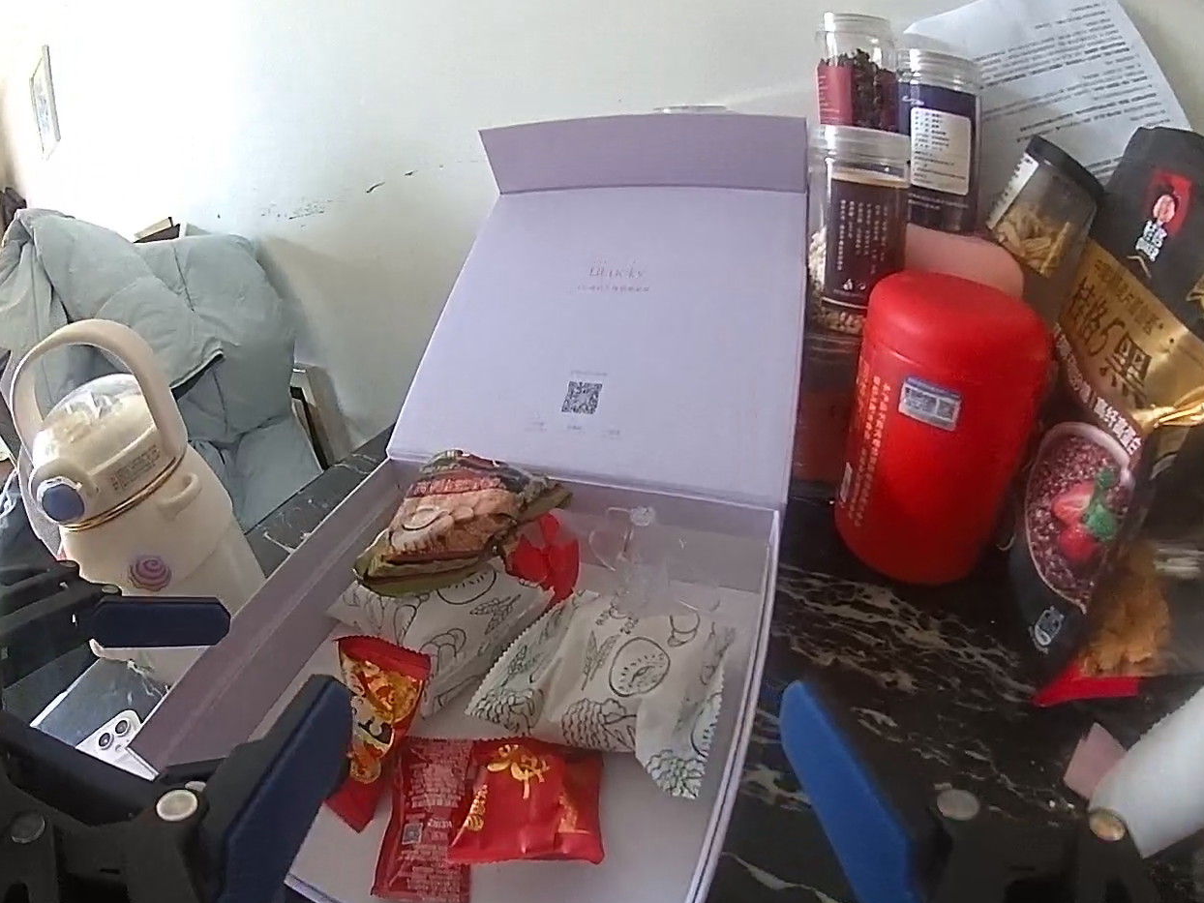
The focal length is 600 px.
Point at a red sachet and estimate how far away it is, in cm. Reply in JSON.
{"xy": [417, 874], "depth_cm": 19.3}
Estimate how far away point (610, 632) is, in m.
0.229
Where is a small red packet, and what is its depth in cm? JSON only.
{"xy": [535, 791], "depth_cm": 19.4}
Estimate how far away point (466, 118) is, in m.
0.517
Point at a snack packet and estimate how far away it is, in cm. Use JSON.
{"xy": [466, 506], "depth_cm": 25.2}
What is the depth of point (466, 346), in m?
0.354
